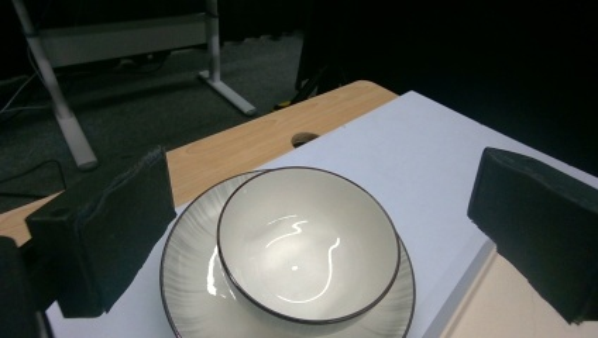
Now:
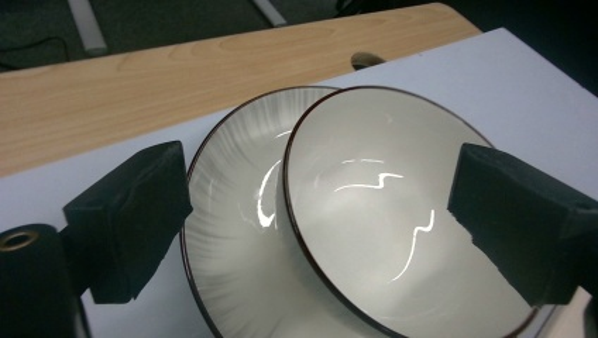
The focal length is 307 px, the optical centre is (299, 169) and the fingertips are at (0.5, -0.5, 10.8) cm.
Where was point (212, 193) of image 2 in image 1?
[181, 260]
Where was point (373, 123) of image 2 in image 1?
[288, 191]
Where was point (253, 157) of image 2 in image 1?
[212, 230]
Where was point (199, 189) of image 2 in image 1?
[171, 258]
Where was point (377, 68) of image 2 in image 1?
[309, 144]
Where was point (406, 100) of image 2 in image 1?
[308, 172]
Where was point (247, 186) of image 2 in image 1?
[208, 252]
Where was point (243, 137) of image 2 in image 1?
[203, 217]
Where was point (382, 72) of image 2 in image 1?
[313, 147]
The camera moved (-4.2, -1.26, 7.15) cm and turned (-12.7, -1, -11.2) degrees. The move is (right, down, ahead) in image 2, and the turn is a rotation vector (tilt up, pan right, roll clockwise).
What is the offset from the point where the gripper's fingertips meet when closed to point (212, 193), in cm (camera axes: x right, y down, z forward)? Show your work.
In image 1: (181, 260)
Lens distortion: small
Corrected for the turn = (181, 260) rotated by (12.7, 1, 11.2) degrees = (182, 167)
Shift in x = 182 - 212 = -30 px
Pixels from centre = 182 - 299 = -117 px
Depth = (focal length × move right - pixels from centre × move ahead) / shift = (307 × (-4.2) - (-117) × 7.15) / (-30) = (-1289.4 - (-836.55)) / (-30) = -452.85 / (-30) = 15.1 cm
Right of the camera = (x - centre x) × depth / focal length = (212 - 299) × 15.1 / 307 = -4.3 cm
Down from the camera = (y - centre y) × depth / focal length = (193 - 169) × 15.1 / 307 = 1.2 cm
From the fingertips = (right, down, depth) - fingertips = (-4.3, 1.2, 15.1) - (0.5, -0.5, 10.8) = (-4.8, 1.7, 4.3) cm
Between the fingers? no
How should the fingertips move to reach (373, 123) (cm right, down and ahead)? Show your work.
In image 1: (288, 191)
Lens distortion: small
Corrected for the turn = (288, 191) rotated by (12.7, 1, 11.2) degrees = (296, 121)
Shift in x = 296 - 373 = -77 px
Pixels from centre = 296 - 299 = -3 px
Depth = (focal length × move right - pixels from centre × move ahead) / shift = (307 × (-4.2) - (-3) × 7.15) / (-77) = (-1289.4 - (-21.45)) / (-77) = -1267.95 / (-77) = 16.5 cm
Right of the camera = (x - centre x) × depth / focal length = (373 - 299) × 16.5 / 307 = 4.0 cm
Down from the camera = (y - centre y) × depth / focal length = (123 - 169) × 16.5 / 307 = -2.5 cm
From the fingertips = (right, down, depth) - fingertips = (4.0, -2.5, 16.5) - (0.5, -0.5, 10.8) = (3.5, -2.0, 5.7) cm
Between the fingers? no
